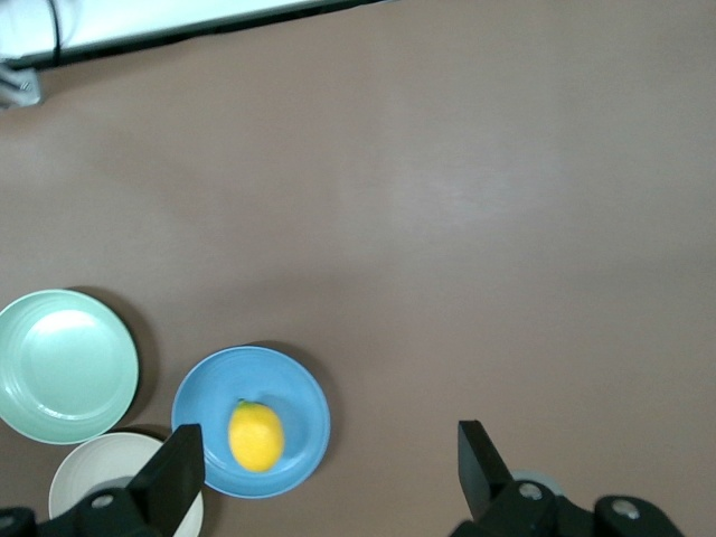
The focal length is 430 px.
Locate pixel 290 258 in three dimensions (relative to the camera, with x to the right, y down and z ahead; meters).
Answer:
(-0.090, -0.014, 0.556)

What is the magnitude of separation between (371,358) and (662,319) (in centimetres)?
37.5

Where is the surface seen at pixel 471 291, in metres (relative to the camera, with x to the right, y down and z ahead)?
(0.141, 0.027, 0.552)

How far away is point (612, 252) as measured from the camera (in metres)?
0.54

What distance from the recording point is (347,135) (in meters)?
0.54

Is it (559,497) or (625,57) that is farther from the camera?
(625,57)

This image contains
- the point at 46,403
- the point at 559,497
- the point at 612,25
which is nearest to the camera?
the point at 559,497

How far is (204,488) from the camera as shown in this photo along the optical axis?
580 mm

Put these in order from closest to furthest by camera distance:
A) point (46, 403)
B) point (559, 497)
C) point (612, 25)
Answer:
point (559, 497) < point (612, 25) < point (46, 403)

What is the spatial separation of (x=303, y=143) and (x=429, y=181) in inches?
6.49

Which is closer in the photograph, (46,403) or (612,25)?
(612,25)

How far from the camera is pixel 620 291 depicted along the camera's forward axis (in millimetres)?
547

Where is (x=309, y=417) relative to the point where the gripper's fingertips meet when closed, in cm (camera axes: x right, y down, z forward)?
(-5.5, 13.0, 39.2)

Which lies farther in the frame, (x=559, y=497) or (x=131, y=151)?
(x=131, y=151)

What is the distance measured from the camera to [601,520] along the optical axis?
0.313 ft

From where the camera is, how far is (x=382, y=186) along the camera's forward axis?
54.6 centimetres

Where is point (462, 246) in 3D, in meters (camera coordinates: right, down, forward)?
(0.129, -0.030, 0.549)

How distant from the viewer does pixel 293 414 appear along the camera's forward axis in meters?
0.56

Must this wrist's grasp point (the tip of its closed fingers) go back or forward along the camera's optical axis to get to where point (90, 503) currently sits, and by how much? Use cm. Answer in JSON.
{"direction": "back", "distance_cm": 6.3}

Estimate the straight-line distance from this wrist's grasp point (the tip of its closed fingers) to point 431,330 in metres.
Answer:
0.41

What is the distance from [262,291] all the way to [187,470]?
0.43 m

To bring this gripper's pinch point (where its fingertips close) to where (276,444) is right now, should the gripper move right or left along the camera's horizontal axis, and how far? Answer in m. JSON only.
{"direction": "left", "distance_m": 0.090}

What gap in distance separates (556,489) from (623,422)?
4.89 inches

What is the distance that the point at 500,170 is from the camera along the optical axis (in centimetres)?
54.1

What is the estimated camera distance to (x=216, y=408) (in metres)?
0.56

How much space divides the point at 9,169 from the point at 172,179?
216 mm

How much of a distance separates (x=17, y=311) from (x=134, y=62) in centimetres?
35.0
